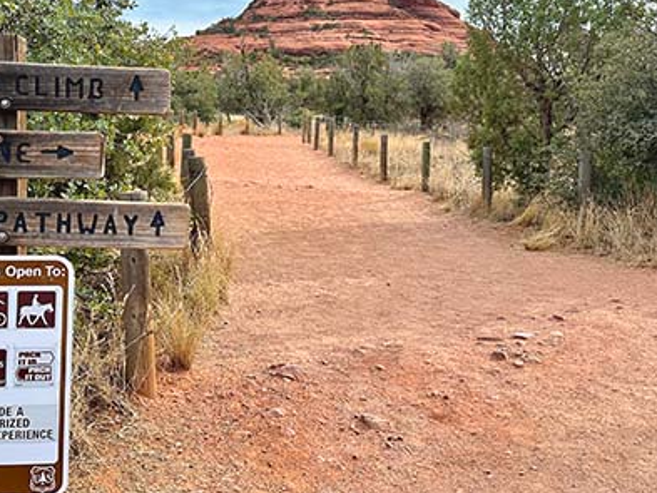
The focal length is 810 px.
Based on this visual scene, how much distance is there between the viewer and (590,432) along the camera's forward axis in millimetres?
4898

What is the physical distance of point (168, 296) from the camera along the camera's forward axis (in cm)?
633

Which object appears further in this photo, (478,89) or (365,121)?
(365,121)

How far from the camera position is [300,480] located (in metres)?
4.17

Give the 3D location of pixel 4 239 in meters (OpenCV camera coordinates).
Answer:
(-0.96, -0.02, 2.36)

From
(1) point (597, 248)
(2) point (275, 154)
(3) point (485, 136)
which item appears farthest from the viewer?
(2) point (275, 154)

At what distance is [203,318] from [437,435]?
2455mm

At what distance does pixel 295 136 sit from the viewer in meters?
36.1

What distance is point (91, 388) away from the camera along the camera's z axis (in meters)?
4.64

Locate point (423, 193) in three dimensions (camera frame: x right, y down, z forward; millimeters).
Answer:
(1857, -1075, 16160)

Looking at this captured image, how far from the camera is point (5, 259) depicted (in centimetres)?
220

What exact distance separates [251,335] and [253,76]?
40147mm

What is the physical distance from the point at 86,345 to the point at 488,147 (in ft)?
31.7

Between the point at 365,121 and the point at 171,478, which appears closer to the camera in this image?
the point at 171,478

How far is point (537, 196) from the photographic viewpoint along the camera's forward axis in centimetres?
1240

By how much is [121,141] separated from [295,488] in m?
2.78

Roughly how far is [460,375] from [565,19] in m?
8.79

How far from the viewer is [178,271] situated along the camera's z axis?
6.98 meters

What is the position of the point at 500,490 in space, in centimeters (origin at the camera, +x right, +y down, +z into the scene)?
(83, 118, 419)

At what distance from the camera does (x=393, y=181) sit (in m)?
17.6

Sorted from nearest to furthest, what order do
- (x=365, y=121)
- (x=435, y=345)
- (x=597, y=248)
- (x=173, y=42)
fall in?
(x=435, y=345)
(x=173, y=42)
(x=597, y=248)
(x=365, y=121)

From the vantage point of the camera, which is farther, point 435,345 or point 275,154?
point 275,154

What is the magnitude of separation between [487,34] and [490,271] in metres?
5.66
